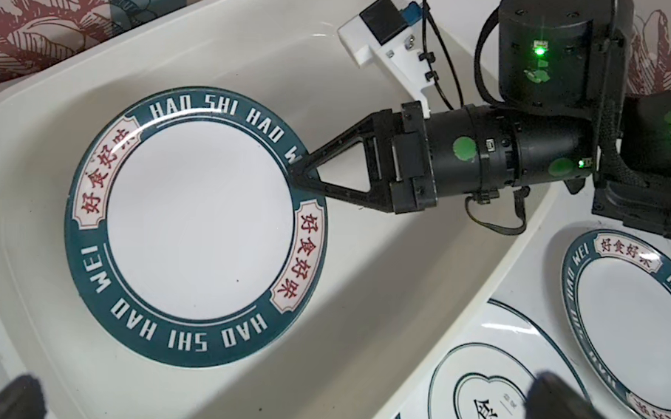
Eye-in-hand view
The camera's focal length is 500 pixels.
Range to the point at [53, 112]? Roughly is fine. around 15 inches
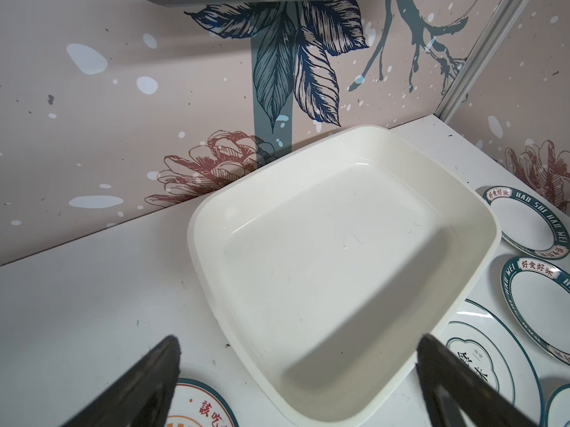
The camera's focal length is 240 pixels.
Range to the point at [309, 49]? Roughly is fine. around 16 inches
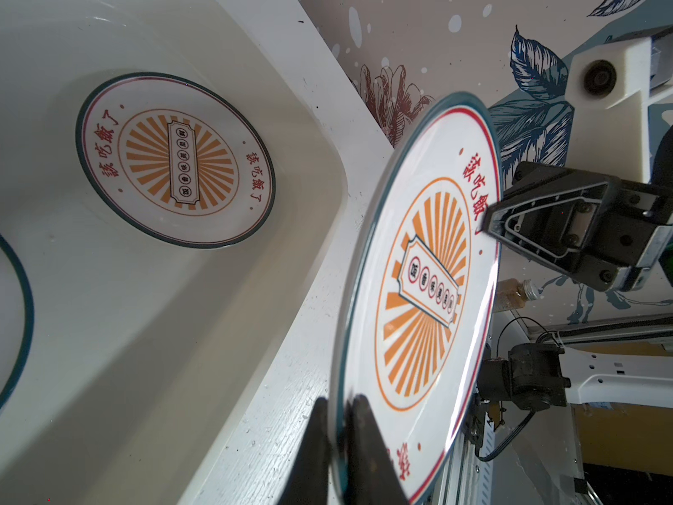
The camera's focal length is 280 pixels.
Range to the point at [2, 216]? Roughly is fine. around 8 inches
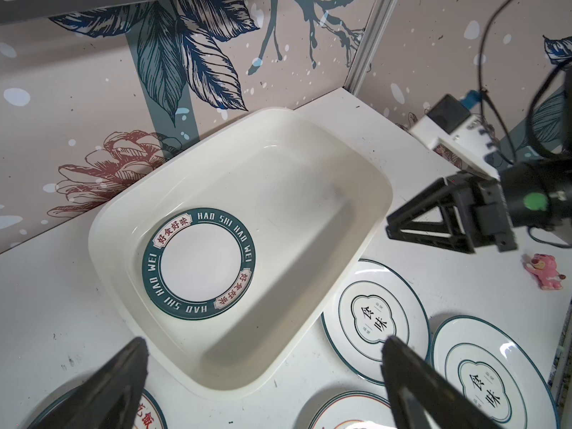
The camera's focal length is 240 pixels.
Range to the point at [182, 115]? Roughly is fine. around 18 inches
